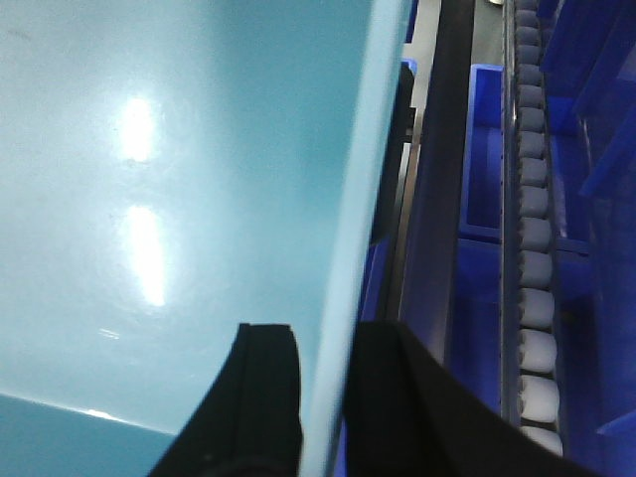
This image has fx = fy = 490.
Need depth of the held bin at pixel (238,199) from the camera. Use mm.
approximately 192 millimetres
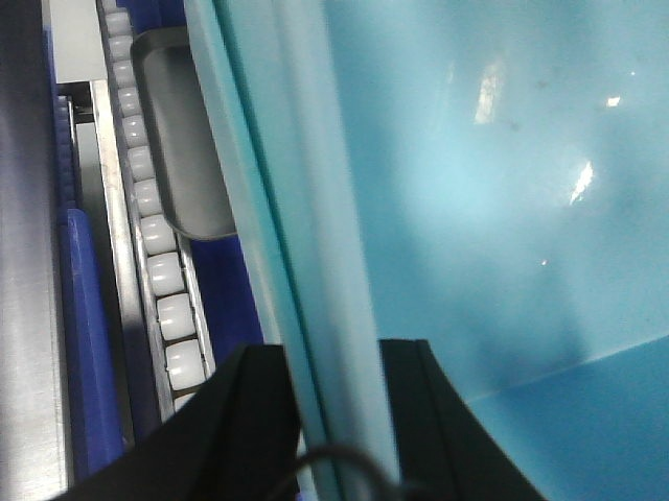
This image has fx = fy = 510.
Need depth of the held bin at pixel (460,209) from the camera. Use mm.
approximately 214 millimetres
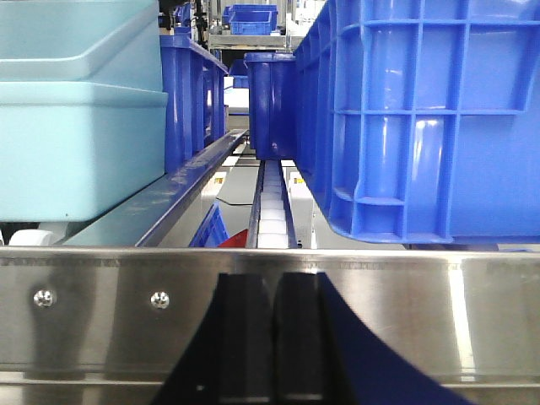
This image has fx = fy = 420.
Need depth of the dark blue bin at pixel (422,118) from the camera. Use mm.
approximately 252 millimetres
